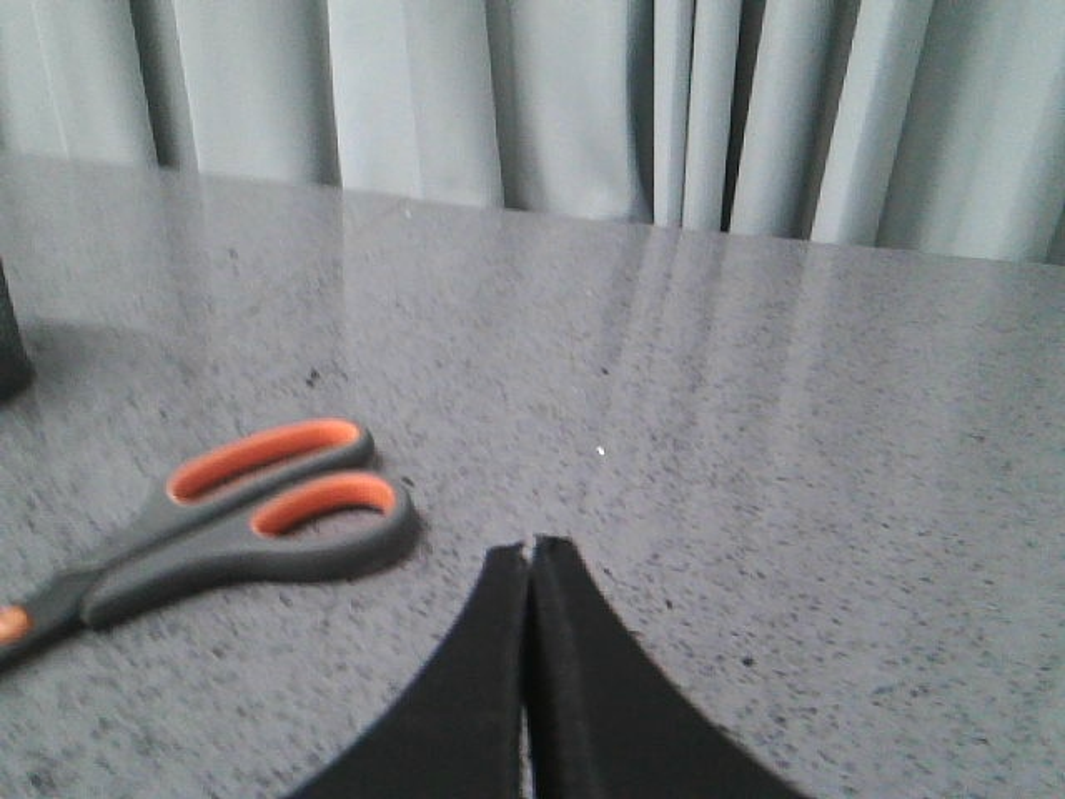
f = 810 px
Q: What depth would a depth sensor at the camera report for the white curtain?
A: Depth: 573 millimeters.
